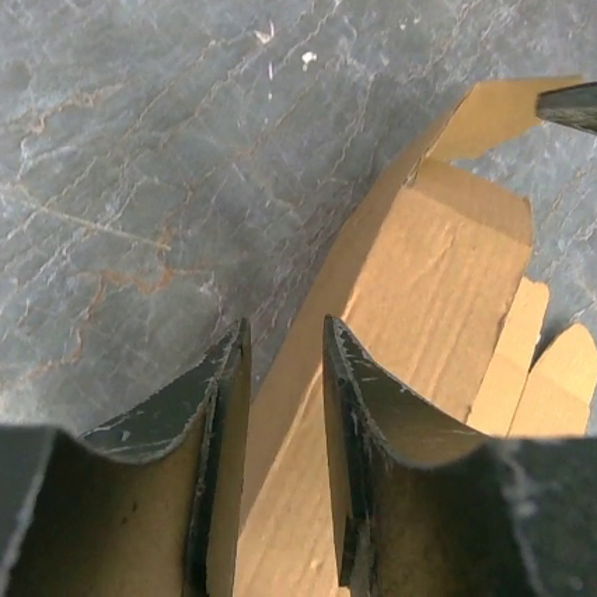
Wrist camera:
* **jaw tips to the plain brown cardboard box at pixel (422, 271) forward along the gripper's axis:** 32 mm
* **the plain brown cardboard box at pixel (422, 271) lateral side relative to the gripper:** right
